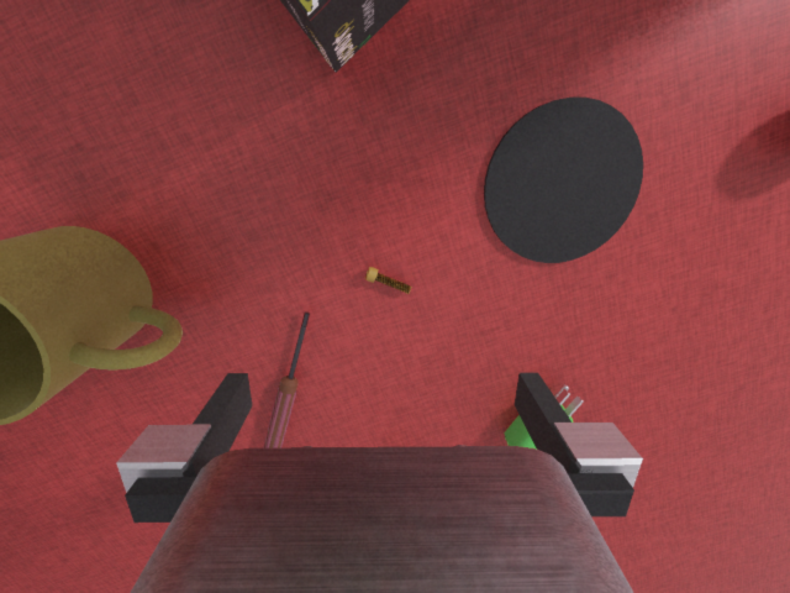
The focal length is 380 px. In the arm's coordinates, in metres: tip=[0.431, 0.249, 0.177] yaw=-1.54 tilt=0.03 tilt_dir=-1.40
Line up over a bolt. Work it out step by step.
Bolt: pixel (386, 281)
Going straight down, the gripper lands at: (379, 279)
Gap right in the image ≈ 0.005 m
Gap up in the image ≈ -0.001 m
Image right, in the arm's axes = (cos(yaw), sin(yaw)) = (cos(-1.54), sin(-1.54)) = (0.031, -1.000)
Image up, in the arm's axes = (-sin(yaw), cos(yaw)) = (1.000, 0.031)
Move = gap right * image right + gap up * image up = 0.005 * (0.031, -1.000) + (-0.001) * (1.000, 0.031) = (-0.001, -0.005) m
New position = tip + move = (0.431, 0.249) + (-0.001, -0.005) = (0.430, 0.244) m
Length of the move = sqrt((-0.001)^2 + (-0.005)^2) = 0.005 m
Already lined up (within 0.02 m)? 0.005 < 0.02, so yes
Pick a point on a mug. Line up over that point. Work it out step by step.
Mug: pixel (70, 314)
Going straight down, the gripper lands at: (379, 279)
Gap right in the image ≈ -0.151 m
Gap up in the image ≈ 0.003 m
Image right, in the arm's axes = (cos(yaw), sin(yaw)) = (cos(-1.54), sin(-1.54)) = (0.031, -1.000)
Image up, in the arm's axes = (-sin(yaw), cos(yaw)) = (1.000, 0.031)
Move = gap right * image right + gap up * image up = -0.151 * (0.031, -1.000) + 0.003 * (1.000, 0.031) = (-0.002, 0.151) m
New position = tip + move = (0.431, 0.249) + (-0.002, 0.151) = (0.429, 0.400) m
Length of the move = sqrt((-0.002)^2 + 0.151^2) = 0.151 m
Already lined up (within 0.02 m)? 0.151 >= 0.02, so no
